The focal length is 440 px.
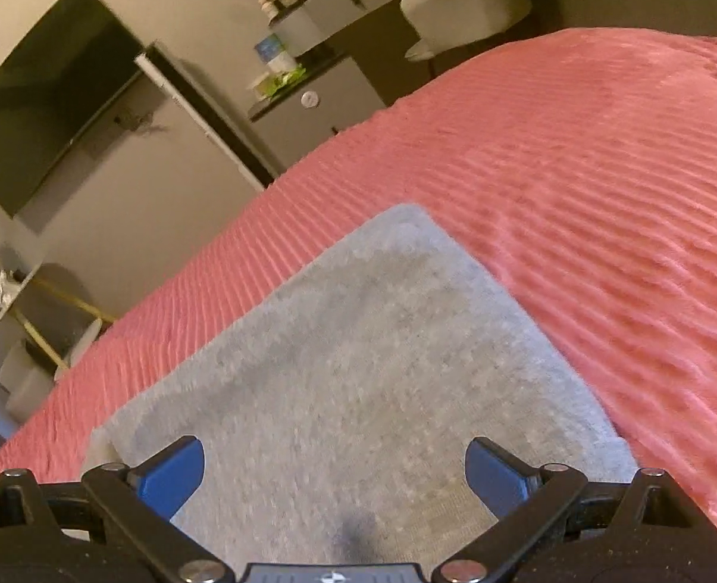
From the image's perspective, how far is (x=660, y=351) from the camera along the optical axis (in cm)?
15.9

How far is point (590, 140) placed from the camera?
288 mm

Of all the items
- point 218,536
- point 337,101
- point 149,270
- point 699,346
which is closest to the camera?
point 699,346

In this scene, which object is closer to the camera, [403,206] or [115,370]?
[403,206]

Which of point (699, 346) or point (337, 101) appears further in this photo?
point (337, 101)

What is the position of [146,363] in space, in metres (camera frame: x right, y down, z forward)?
(-0.248, 0.081, 0.470)

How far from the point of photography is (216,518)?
0.20m

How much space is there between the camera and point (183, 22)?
1.55m

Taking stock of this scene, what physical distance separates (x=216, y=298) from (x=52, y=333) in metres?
2.29

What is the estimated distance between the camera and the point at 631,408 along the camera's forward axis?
15.1 centimetres

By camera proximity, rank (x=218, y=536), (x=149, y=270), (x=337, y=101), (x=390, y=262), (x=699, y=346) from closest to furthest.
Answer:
1. (x=699, y=346)
2. (x=218, y=536)
3. (x=390, y=262)
4. (x=337, y=101)
5. (x=149, y=270)

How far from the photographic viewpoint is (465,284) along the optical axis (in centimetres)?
21.9

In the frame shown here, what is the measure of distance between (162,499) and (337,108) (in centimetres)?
159.4

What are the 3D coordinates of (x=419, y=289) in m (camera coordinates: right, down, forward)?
(0.032, -0.001, 0.233)

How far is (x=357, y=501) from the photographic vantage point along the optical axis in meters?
0.17

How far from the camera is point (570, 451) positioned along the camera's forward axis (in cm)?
13.3

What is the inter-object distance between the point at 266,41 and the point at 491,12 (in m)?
0.93

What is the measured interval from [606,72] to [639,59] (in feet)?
0.14

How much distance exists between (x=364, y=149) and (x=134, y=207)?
1.79 metres

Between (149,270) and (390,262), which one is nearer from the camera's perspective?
(390,262)

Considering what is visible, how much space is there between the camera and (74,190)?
1.83m

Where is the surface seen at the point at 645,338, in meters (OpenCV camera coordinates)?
(0.131, 0.018, 0.169)

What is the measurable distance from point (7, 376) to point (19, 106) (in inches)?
59.76
